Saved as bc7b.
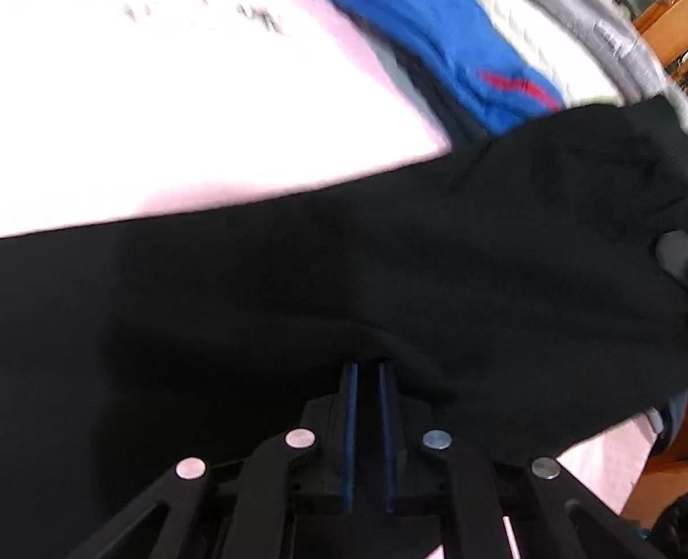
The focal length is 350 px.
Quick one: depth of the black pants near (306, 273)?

161 millimetres.

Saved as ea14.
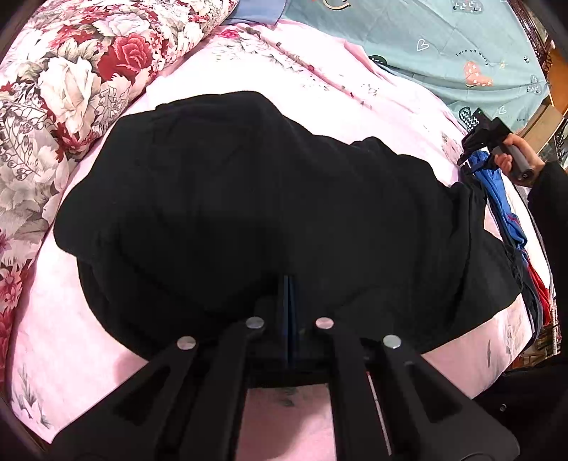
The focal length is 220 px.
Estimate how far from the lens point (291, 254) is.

148 millimetres.

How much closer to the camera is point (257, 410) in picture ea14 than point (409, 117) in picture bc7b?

151 millimetres.

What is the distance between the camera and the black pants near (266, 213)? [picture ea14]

145 millimetres.

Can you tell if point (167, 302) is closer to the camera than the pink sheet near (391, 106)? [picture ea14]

Yes.

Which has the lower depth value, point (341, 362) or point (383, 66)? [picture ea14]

Point (341, 362).

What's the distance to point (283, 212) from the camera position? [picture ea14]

152 millimetres.

